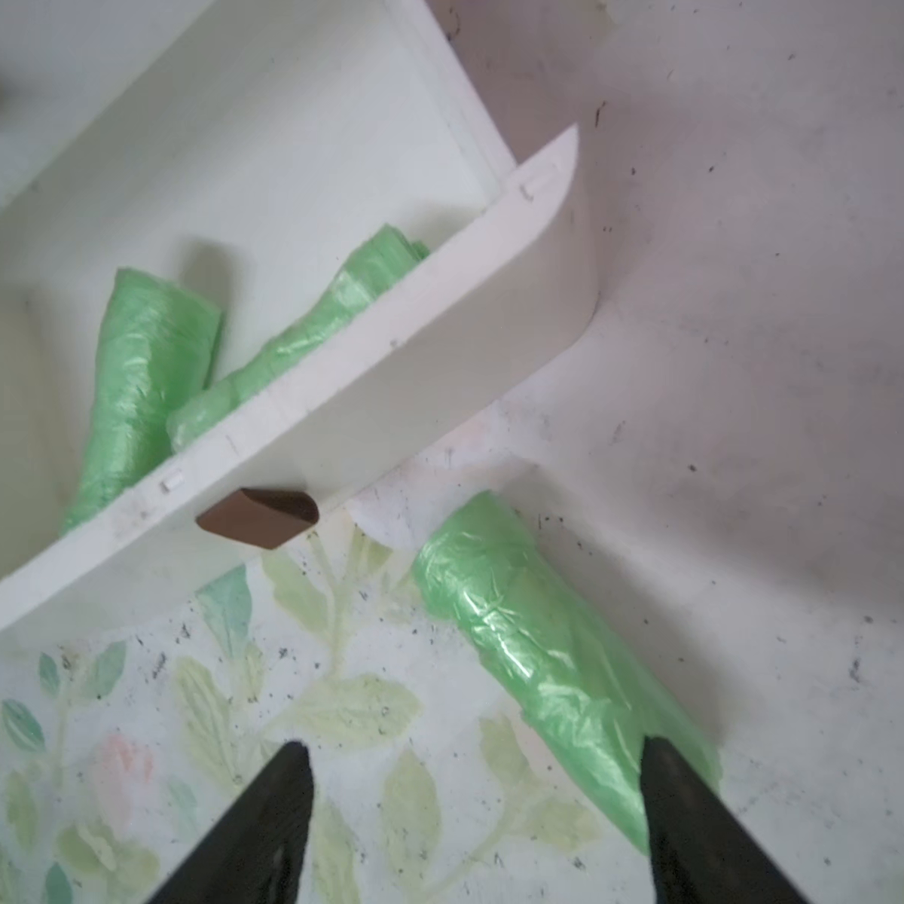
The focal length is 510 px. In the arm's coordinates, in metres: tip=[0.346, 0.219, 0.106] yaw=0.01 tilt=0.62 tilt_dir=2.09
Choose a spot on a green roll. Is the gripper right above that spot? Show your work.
Green roll: pixel (529, 650)
Spot straight below the gripper: (539, 669)
Offset right in the picture ≈ -0.003 m
Offset up in the picture ≈ 0.005 m
Picture right, in the arm's axes = (cos(yaw), sin(yaw)) = (cos(0.01), sin(0.01)) = (1.000, 0.010)
Picture up, in the arm's axes = (-sin(yaw), cos(yaw)) = (-0.010, 1.000)
Move = offset right * picture right + offset up * picture up = -0.003 * (1.000, 0.010) + 0.005 * (-0.010, 1.000) = (-0.003, 0.005) m
New position = tip + move = (0.346, 0.219) + (-0.003, 0.005) = (0.343, 0.224) m
Length of the move = sqrt((-0.003)^2 + 0.005^2) = 0.006 m
Lined up (within 0.02 m)? 0.006 < 0.02, so yes
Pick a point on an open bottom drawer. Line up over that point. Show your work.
Open bottom drawer: pixel (388, 367)
Spot straight below the gripper: (539, 669)
Offset right in the picture ≈ -0.033 m
Offset up in the picture ≈ 0.078 m
Picture right, in the arm's axes = (cos(yaw), sin(yaw)) = (cos(0.01), sin(0.01)) = (1.000, 0.010)
Picture up, in the arm's axes = (-sin(yaw), cos(yaw)) = (-0.010, 1.000)
Move = offset right * picture right + offset up * picture up = -0.033 * (1.000, 0.010) + 0.078 * (-0.010, 1.000) = (-0.034, 0.078) m
New position = tip + move = (0.346, 0.219) + (-0.034, 0.078) = (0.312, 0.297) m
Length of the move = sqrt((-0.034)^2 + 0.078^2) = 0.085 m
Lined up before the move (within 0.02 m)? 0.085 >= 0.02, so no
